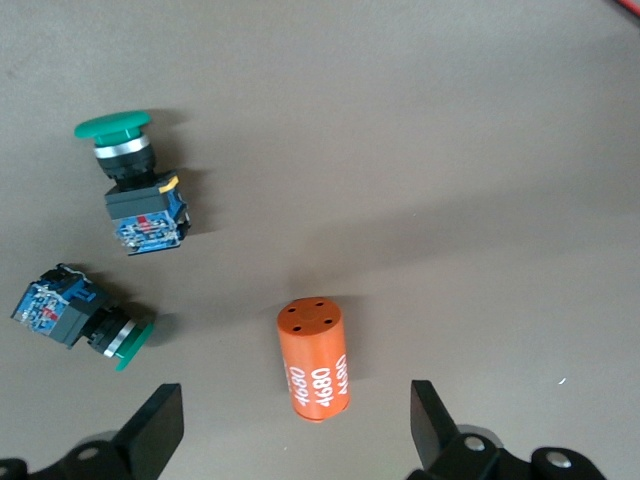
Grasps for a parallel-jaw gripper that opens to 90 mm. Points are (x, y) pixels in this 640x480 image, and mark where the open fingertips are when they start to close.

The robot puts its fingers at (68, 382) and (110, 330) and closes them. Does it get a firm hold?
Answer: No

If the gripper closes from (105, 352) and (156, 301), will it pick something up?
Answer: Yes

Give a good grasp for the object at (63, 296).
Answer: [[64, 346], [136, 283]]

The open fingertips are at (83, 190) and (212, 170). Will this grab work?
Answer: Yes

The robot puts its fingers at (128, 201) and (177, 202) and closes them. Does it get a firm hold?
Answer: No

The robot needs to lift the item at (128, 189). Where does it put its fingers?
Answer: [[99, 188], [196, 173]]

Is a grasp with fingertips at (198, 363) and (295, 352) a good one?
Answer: No

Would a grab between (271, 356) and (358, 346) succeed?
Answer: Yes

